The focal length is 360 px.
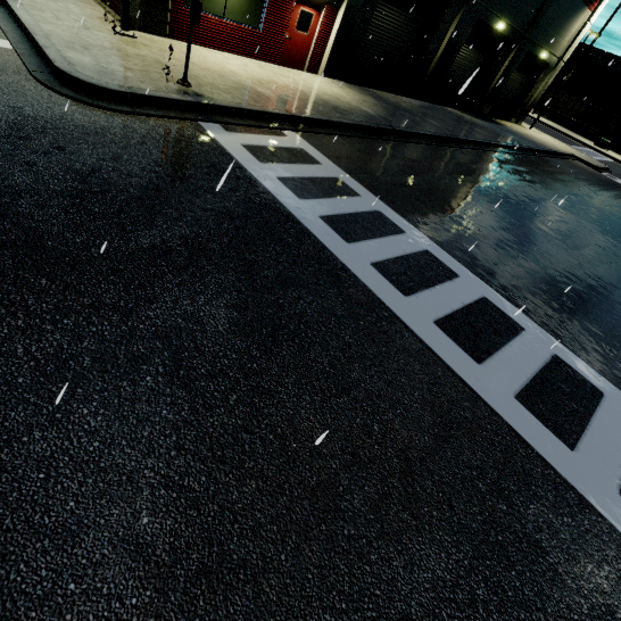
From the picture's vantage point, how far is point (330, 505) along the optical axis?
3052 millimetres

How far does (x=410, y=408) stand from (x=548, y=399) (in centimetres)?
243

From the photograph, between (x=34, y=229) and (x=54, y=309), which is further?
(x=34, y=229)

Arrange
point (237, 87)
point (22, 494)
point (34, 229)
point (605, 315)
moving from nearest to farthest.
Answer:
point (22, 494)
point (34, 229)
point (605, 315)
point (237, 87)

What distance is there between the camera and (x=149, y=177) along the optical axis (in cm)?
557

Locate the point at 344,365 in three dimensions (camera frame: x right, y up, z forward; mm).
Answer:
(375, -630, 4237)

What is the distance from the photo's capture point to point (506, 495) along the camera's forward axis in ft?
12.5

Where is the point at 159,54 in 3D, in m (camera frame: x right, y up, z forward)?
(-4.19, 7.10, 9.69)

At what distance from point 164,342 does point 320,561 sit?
230 cm

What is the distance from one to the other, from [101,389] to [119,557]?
127 centimetres

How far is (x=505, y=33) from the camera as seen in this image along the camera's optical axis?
22.3 metres

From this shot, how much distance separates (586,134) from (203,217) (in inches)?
2878

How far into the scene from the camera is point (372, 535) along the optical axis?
119 inches

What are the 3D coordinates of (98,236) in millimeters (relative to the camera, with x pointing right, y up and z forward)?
(-2571, 904, 4254)

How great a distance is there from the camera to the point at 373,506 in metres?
3.19

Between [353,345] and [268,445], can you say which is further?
[353,345]

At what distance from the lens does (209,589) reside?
237 cm

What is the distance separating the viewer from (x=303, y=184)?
7.47 m

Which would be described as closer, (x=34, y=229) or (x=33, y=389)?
(x=33, y=389)

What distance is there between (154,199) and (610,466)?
22.8 ft

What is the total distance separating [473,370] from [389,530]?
2717 millimetres

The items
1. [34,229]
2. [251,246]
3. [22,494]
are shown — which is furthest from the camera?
[251,246]

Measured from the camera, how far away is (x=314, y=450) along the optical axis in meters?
3.34
